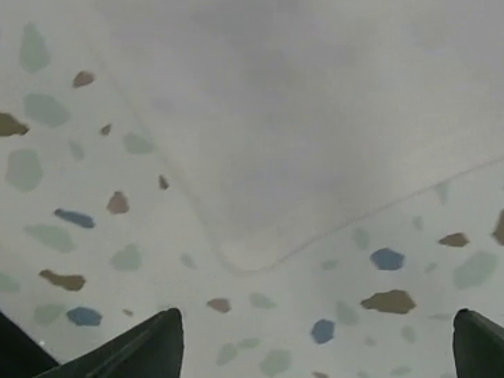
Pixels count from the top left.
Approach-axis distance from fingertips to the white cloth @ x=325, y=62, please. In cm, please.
10.4 cm.
